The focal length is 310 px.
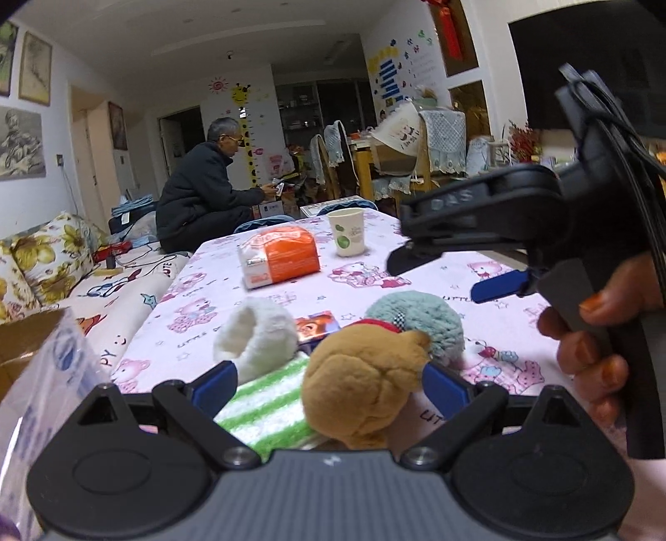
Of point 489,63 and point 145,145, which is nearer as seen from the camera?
point 489,63

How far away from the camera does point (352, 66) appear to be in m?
3.391

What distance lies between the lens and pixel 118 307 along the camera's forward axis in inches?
26.01

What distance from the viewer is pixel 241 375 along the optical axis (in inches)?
8.13

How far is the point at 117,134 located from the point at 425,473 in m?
3.035

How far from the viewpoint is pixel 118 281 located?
3.039 ft

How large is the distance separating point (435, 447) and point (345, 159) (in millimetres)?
1964

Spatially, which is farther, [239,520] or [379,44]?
[379,44]

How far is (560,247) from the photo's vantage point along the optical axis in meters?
0.093

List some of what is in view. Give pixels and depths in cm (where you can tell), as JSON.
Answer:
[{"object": "brown plush toy", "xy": [366, 387], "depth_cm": 13.1}, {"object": "teal fuzzy ball", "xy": [420, 320], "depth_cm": 19.2}, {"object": "small picture box", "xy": [316, 326], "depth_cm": 25.2}, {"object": "green striped cloth", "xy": [266, 408], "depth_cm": 17.5}, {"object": "cardboard box", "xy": [25, 345]}]

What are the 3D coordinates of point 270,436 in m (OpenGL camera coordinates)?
(-0.033, -0.078, -0.155)

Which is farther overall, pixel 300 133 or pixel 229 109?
pixel 300 133

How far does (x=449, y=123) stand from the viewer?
141.7 cm

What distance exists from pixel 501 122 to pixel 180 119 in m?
3.661

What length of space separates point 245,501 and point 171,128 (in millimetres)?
4203

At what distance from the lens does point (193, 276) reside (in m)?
0.524

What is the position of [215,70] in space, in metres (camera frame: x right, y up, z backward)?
(-1.286, 2.452, -2.626)

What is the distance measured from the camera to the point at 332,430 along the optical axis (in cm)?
13.7
